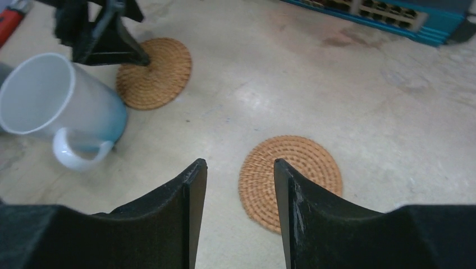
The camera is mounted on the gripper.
If the camera image were mistakenly flipped horizontally, would the white mug appear to the right or left of the gripper? Format: JSON
=> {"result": "right"}
Which side, left or right, should the arm veer to avoid clipping the round cork coaster at <151, 84>? Format: JSON
=> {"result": "right"}
